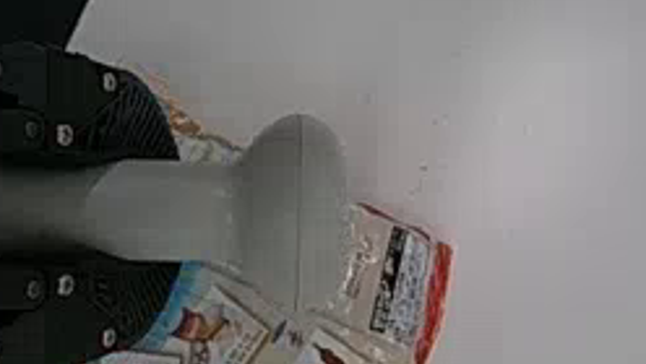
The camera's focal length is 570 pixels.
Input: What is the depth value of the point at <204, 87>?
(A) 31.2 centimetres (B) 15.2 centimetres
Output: A
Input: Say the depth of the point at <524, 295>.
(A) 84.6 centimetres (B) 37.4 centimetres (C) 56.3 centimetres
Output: B
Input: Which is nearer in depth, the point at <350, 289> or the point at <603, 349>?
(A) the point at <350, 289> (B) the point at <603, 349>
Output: A
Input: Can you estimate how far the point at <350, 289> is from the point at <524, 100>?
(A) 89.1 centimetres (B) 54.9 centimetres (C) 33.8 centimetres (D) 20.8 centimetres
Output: D
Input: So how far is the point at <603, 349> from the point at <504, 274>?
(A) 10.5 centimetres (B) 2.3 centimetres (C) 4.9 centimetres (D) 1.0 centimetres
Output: A
